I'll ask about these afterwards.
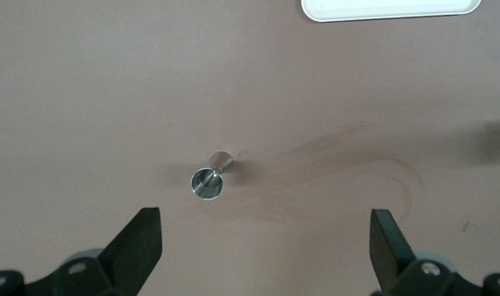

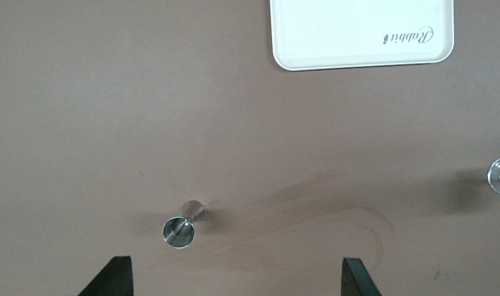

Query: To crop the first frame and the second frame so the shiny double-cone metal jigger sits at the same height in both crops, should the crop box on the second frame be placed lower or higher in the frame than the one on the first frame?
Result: lower
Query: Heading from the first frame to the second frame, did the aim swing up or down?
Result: up
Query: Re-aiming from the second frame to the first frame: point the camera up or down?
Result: down
